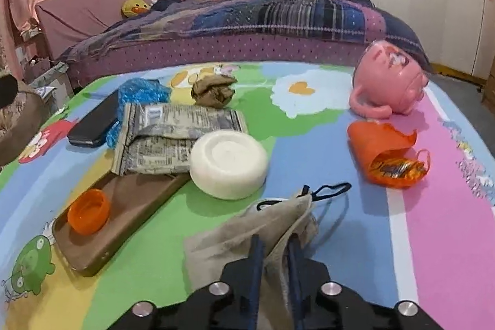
Prompt: If a detector's box slid from the orange wrapper seen at column 379, row 148 onto the blue wrapper seen at column 135, row 91 by mistake, did it slide right or left?
(a) left
(b) right
Response: (a)

Prompt: If you average the pixel positions of the orange wrapper seen at column 379, row 148 and the white round lid, is the result to the right or left of the orange wrapper seen at column 379, row 148?
(a) right
(b) left
Response: (b)

Prompt: Is it wrong to say the blue wrapper seen at column 135, row 91 isn't to the right of the white round lid?
(a) no
(b) yes
Response: (a)

Prompt: Say someone nudges the dark phone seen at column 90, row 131 straight away from the middle of the picture. Would it slide right or left?
(a) right
(b) left
Response: (b)

Prompt: Which of the orange wrapper seen at column 379, row 148 or the blue wrapper seen at column 135, row 91 leaves more empty space between itself and the bottom of the image?
(a) the orange wrapper
(b) the blue wrapper
Response: (b)

